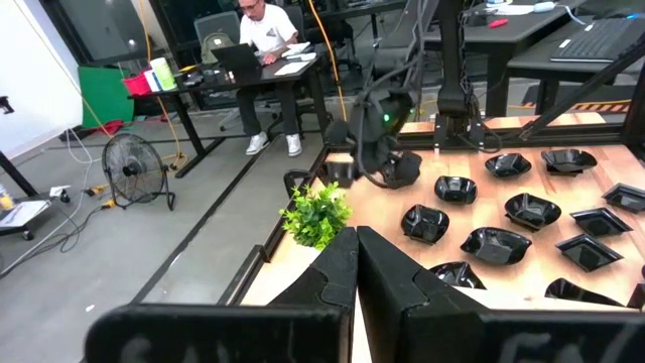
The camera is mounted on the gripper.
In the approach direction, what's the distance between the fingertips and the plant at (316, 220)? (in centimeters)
Roughly 39.7cm.
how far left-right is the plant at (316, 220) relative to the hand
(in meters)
Left by 0.026m.
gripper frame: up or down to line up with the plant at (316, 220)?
Down.
